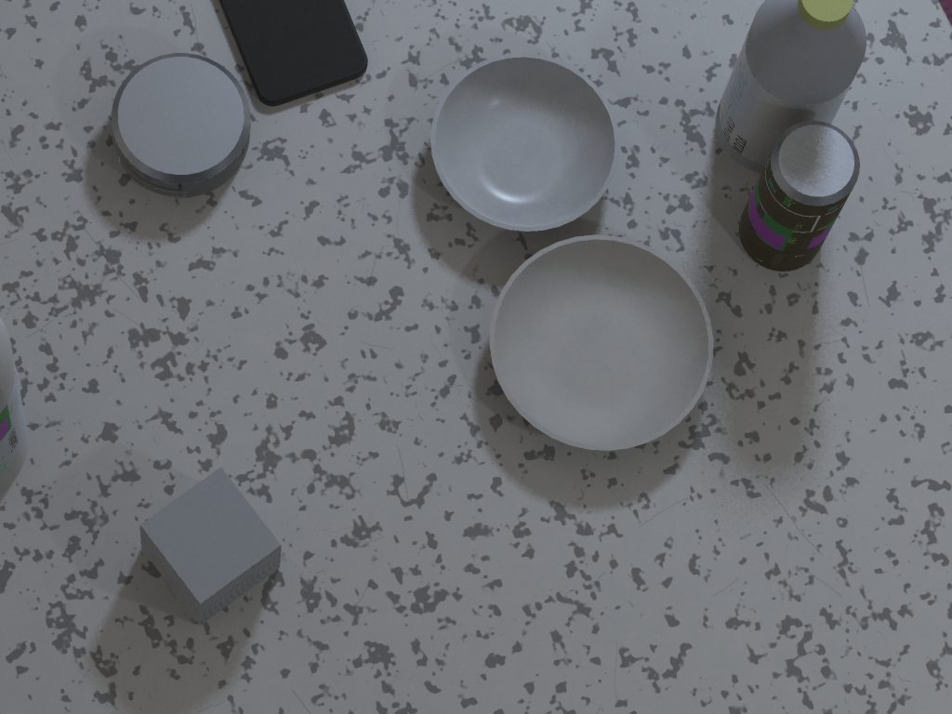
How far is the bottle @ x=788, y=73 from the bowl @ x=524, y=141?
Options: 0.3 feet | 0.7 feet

0.7 feet

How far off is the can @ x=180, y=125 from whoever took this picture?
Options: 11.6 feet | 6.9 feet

6.9 feet

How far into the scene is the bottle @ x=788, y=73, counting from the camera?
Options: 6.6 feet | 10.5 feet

6.6 feet

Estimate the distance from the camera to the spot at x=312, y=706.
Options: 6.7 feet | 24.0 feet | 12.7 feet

6.7 feet

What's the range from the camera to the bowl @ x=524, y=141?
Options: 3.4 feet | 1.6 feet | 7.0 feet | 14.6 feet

7.0 feet

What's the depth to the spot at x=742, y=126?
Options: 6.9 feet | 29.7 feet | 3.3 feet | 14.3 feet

6.9 feet

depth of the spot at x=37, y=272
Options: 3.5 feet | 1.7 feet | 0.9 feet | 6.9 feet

6.9 feet

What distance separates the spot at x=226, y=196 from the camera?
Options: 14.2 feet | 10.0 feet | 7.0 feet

7.0 feet

